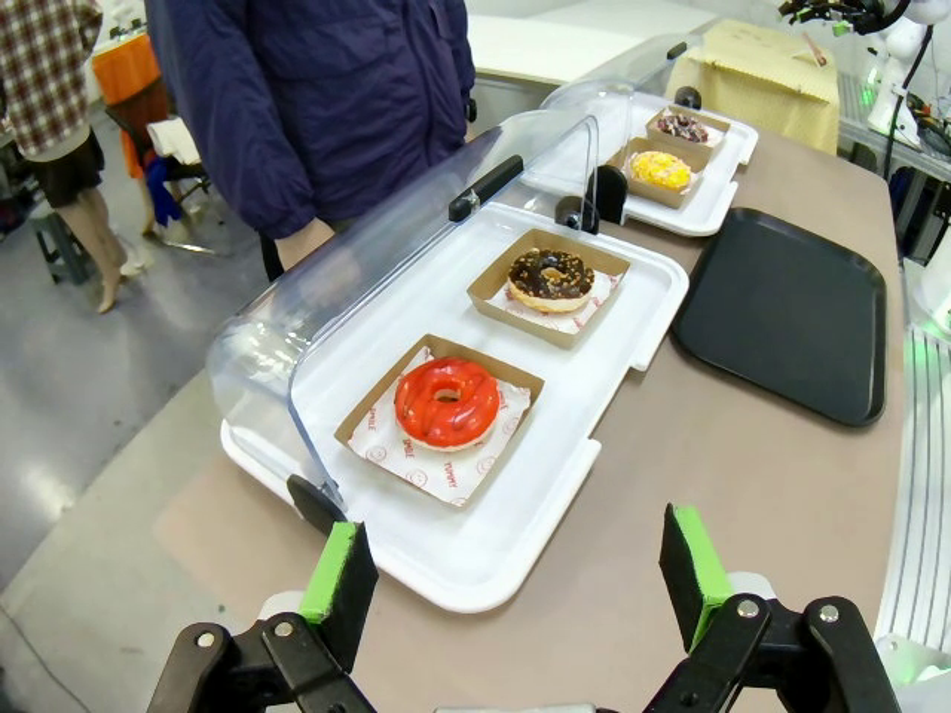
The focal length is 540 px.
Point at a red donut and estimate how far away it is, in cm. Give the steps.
Position in the image: (448, 400)
Edge pixels: (396, 404), (498, 404)
Size in pixels = 498 - 396 = 102 px
Physical size ≈ 8.8 cm
Depth = focal length · physical size / size in pixels = 540 · 8.8 / 102 = 46.6 cm
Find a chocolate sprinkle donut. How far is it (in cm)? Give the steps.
Position in the image: (543, 274)
Edge pixels: (510, 270), (593, 279)
Size in pixels = √((593 - 510)² + (279 - 270)²) = 83 px
Physical size ≈ 9.2 cm
Depth = focal length · physical size / size in pixels = 540 · 9.2 / 83 = 59.9 cm
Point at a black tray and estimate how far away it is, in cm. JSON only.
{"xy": [783, 305], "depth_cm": 58.3}
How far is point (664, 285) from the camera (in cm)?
59.4
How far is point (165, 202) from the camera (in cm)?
215.5
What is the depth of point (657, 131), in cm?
83.1
